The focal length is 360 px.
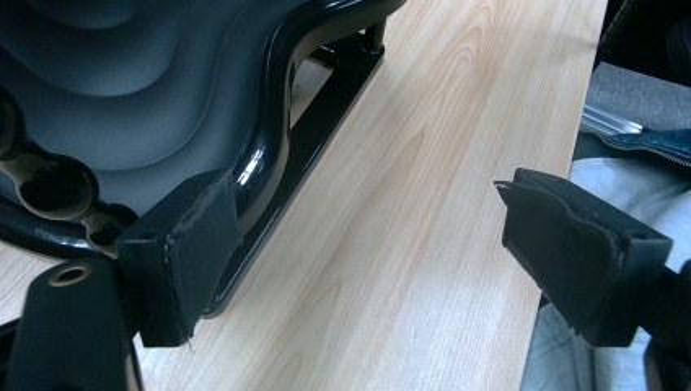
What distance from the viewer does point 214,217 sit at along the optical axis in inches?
3.50

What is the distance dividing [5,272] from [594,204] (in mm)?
302

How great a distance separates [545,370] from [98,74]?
29.9 centimetres

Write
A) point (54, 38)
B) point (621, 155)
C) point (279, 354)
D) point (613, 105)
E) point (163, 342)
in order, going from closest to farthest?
point (163, 342), point (54, 38), point (279, 354), point (621, 155), point (613, 105)

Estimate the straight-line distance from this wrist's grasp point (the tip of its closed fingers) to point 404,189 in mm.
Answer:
159

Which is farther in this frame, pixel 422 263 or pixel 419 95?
pixel 419 95

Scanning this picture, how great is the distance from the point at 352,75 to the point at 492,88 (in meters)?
0.13

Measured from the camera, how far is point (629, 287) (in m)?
0.07

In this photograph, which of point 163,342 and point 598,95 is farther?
point 598,95

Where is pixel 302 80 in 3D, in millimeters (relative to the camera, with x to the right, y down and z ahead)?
(-38, -100, 308)

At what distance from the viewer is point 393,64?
0.33 meters

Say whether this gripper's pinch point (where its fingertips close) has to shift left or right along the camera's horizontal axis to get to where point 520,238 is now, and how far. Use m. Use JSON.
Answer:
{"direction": "right", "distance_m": 0.038}

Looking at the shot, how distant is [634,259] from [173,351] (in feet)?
0.73

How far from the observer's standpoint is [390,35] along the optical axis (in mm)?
346

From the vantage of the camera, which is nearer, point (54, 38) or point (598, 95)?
point (54, 38)

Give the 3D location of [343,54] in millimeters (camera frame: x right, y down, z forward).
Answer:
(-2, -125, 313)

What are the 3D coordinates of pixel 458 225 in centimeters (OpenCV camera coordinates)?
(8.2, 2.2, 25.7)

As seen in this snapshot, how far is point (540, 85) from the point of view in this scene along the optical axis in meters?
0.33

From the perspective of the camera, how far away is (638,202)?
1.102 feet

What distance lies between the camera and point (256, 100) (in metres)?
0.16

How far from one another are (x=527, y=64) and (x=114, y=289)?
38.4 cm

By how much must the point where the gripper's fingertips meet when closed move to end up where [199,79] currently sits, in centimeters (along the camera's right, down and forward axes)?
(-7.5, -5.4, 4.6)

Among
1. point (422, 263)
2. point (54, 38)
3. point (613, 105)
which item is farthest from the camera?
point (613, 105)

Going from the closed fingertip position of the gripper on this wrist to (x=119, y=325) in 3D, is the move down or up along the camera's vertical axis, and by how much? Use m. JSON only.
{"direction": "down", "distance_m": 0.018}

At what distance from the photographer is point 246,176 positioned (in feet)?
0.47

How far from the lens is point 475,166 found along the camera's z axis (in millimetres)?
282

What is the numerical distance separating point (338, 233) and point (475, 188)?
4.46 inches
